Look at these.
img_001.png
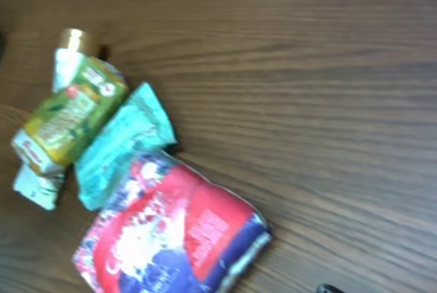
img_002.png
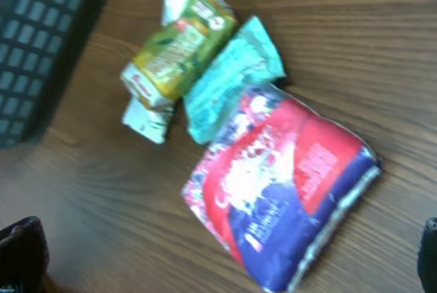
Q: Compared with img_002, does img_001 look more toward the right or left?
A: Right
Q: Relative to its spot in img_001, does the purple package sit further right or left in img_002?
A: Right
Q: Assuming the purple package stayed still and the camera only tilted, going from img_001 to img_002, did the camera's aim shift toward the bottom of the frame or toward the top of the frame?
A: Toward the bottom of the frame
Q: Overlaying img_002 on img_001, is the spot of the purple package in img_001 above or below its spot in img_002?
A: Below
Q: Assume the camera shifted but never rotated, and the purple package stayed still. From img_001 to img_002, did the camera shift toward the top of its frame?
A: No
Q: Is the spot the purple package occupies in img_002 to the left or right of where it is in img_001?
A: Right
